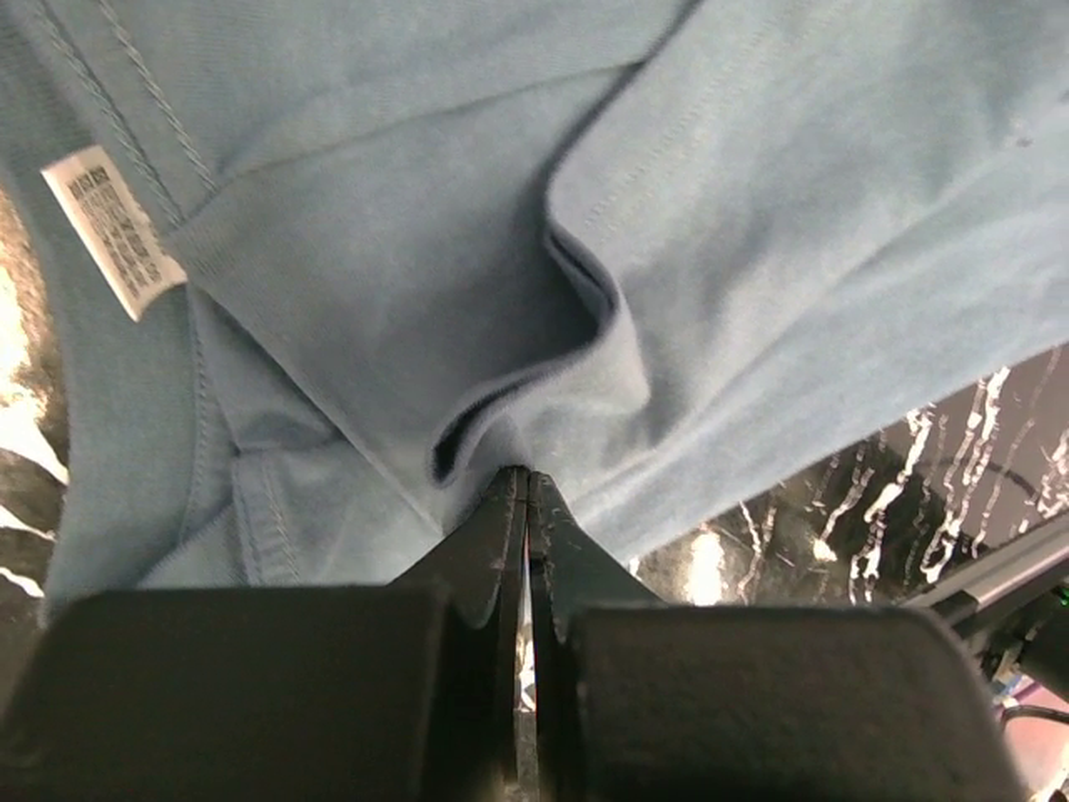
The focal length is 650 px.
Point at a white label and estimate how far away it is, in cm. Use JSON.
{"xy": [109, 221], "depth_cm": 10.8}
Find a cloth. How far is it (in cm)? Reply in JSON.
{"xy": [640, 251], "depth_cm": 15.6}
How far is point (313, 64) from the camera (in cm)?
11.1
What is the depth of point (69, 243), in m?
0.11
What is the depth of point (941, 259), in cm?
22.3
